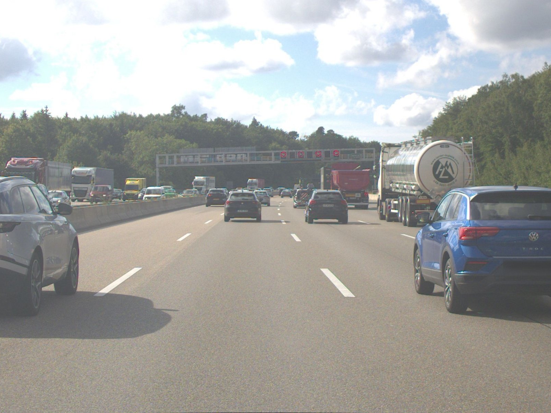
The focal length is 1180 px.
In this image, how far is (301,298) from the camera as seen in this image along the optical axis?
54.2 ft

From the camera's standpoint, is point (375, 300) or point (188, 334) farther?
point (375, 300)

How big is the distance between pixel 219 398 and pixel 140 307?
257 inches

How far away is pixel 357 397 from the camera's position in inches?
343

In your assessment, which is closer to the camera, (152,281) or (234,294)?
(234,294)

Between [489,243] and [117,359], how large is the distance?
14.4 feet

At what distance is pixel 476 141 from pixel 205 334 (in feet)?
114

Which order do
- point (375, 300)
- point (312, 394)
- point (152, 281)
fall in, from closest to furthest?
1. point (312, 394)
2. point (375, 300)
3. point (152, 281)

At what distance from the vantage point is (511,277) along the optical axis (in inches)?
490

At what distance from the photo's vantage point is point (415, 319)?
13886 mm

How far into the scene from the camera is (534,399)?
8.61m

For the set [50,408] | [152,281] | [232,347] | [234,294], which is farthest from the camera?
[152,281]

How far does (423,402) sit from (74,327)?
215 inches

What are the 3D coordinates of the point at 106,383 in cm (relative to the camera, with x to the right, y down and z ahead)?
(-132, 137, 920)

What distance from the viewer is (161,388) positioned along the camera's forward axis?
29.9 ft

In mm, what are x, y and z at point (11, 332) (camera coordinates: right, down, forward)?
(-2778, 1319, 12358)

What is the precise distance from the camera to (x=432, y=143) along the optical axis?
50779 millimetres

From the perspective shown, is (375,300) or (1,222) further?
(375,300)

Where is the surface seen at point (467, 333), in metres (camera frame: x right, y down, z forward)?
(2.05, 1.35, 12.61)

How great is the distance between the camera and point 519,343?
1208 centimetres

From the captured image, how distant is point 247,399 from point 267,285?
9945mm

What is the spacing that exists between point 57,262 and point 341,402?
6967mm

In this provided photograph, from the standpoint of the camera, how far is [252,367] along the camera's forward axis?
1014 cm
